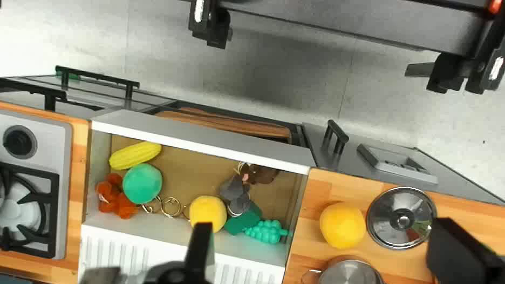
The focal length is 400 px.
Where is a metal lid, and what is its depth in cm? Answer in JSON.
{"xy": [402, 218], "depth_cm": 56.2}
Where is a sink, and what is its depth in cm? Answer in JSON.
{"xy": [216, 141], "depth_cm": 62.9}
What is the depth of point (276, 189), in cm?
69.3
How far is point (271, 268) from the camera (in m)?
0.621
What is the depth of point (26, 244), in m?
0.636
